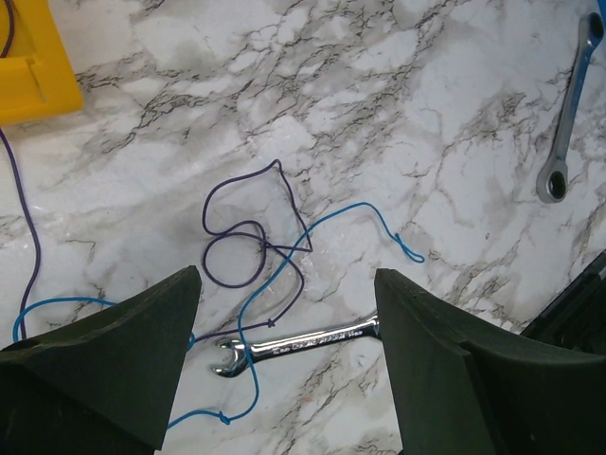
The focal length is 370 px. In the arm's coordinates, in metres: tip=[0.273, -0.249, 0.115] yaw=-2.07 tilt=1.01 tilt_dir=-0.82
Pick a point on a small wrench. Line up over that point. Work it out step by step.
Small wrench: at (304, 344)
Where the gripper would land: (227, 270)
Gap right in the image ≈ 0.054 m
Gap up in the image ≈ -0.053 m
Image right, in the arm's axes = (cos(yaw), sin(yaw)) = (cos(-2.07), sin(-2.07)) = (-0.479, -0.878)
Image up, in the arm's axes = (-sin(yaw), cos(yaw)) = (0.878, -0.479)
Move = gap right × image right + gap up × image up = 0.054 × (-0.479, -0.878) + (-0.053) × (0.878, -0.479) = (-0.072, -0.022) m
Goal = tip + move = (0.273, -0.249) + (-0.072, -0.022) = (0.201, -0.271) m
Distance to move = √((-0.072)² + (-0.022)²) = 0.075 m
Already lined up (within 0.02 m)? 0.075 ≥ 0.02, so no
